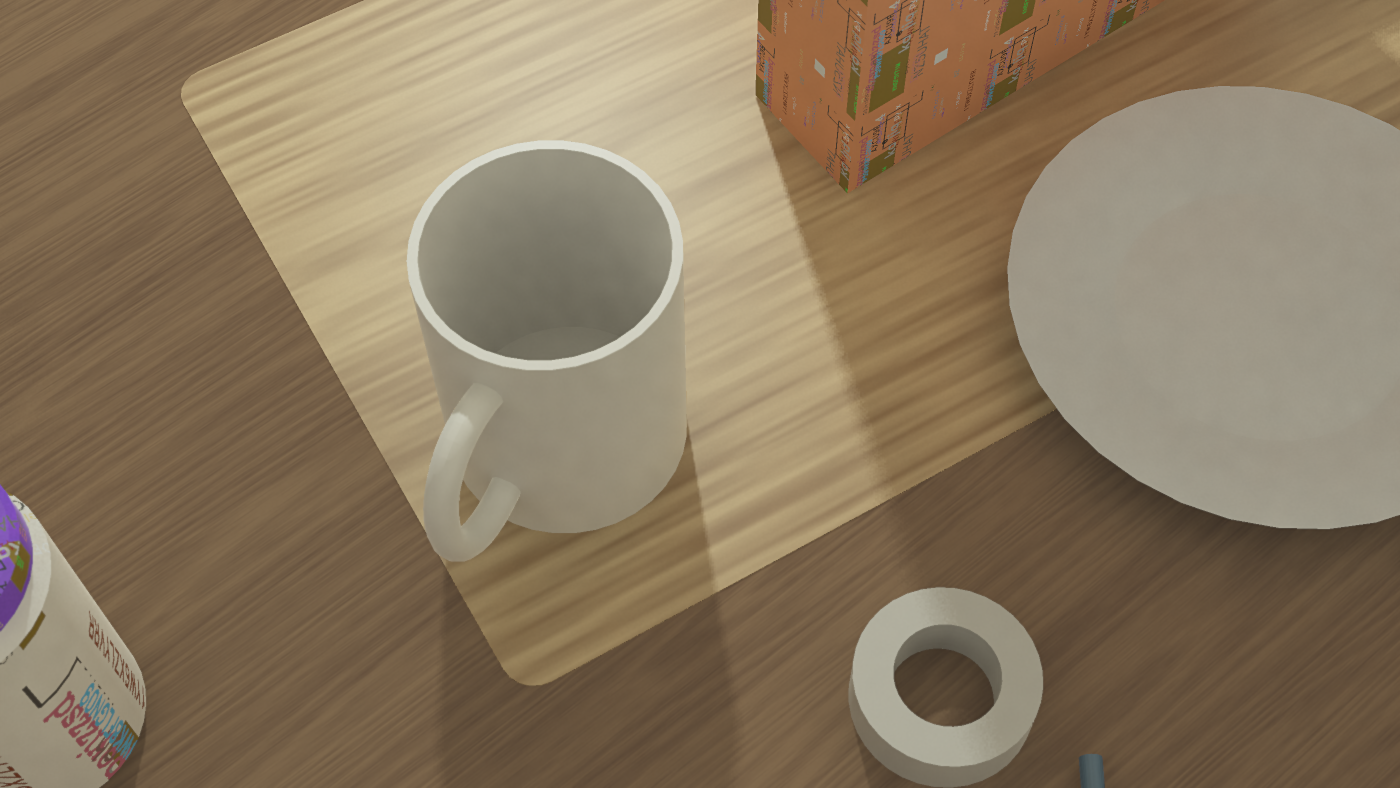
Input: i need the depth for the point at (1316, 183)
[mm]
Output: 661
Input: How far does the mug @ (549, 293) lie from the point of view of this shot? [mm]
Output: 619
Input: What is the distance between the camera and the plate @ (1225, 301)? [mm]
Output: 642
